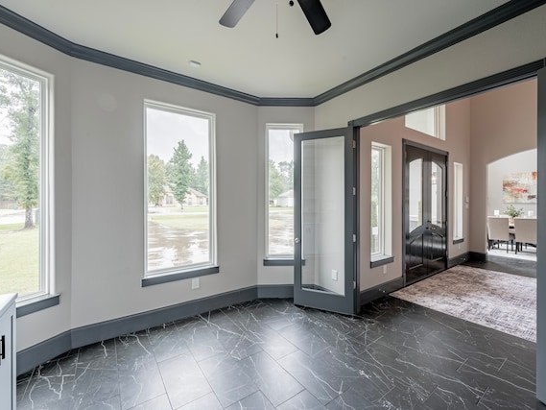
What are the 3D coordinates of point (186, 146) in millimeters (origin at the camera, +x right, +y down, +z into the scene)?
(-1068, -722, 3167)

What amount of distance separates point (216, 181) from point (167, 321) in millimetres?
1738

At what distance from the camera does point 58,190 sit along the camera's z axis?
90.7 inches

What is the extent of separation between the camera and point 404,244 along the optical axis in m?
4.15

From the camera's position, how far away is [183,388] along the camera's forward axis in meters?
1.92

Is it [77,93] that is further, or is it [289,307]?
[289,307]

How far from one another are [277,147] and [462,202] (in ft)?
16.2

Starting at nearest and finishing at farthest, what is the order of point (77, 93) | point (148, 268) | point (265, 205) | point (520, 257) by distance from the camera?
point (77, 93), point (148, 268), point (265, 205), point (520, 257)

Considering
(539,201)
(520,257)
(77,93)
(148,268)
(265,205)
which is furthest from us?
(520,257)

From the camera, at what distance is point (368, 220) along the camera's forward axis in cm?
362

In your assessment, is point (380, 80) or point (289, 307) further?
point (289, 307)

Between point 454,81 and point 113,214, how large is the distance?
11.1 ft

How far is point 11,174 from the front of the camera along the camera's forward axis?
214cm

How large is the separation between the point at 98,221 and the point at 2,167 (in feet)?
2.65

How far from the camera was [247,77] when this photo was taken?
303cm

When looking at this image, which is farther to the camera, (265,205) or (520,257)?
(520,257)

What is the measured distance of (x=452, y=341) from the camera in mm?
2606

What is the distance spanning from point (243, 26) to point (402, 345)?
10.6ft

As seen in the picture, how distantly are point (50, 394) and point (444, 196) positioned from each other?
6351mm

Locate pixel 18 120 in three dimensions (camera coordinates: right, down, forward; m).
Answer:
(-2.16, -0.72, 2.17)

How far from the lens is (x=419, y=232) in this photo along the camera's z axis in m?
4.58

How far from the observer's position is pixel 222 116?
3.35 metres

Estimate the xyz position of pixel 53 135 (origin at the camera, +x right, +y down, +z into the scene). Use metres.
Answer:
(-1.96, -0.62, 2.28)
